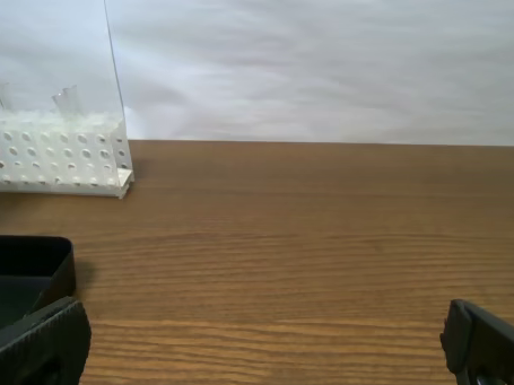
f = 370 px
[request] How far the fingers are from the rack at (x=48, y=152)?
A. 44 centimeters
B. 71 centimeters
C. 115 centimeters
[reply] A. 44 centimeters
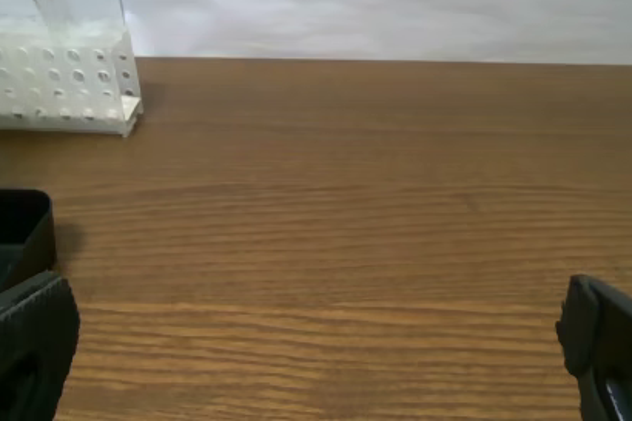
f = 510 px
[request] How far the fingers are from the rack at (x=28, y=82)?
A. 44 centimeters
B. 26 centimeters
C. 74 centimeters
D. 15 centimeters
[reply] A. 44 centimeters
